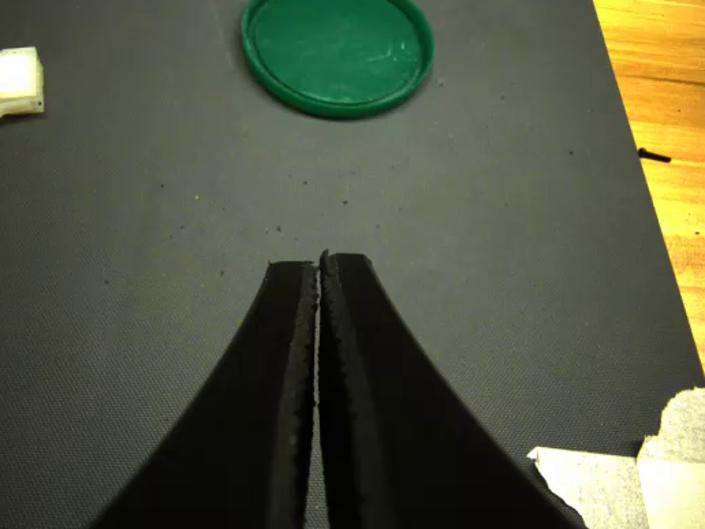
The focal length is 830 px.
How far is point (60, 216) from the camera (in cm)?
34.3
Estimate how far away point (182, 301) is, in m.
0.328
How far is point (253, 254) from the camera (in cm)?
34.4
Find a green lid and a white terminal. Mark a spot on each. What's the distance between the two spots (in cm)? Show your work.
Green lid: pixel (339, 43), depth ≈ 42.1 cm
White terminal: pixel (6, 84), depth ≈ 36.2 cm
Offset in the image plane ≈ 14.9 cm
Depth offset = 42.1 - 36.2 = 5.9 cm
Straight-line distance = √(offset in the image plane² + depth offset²) = √(14.9² + 5.9²) = 16.0 cm
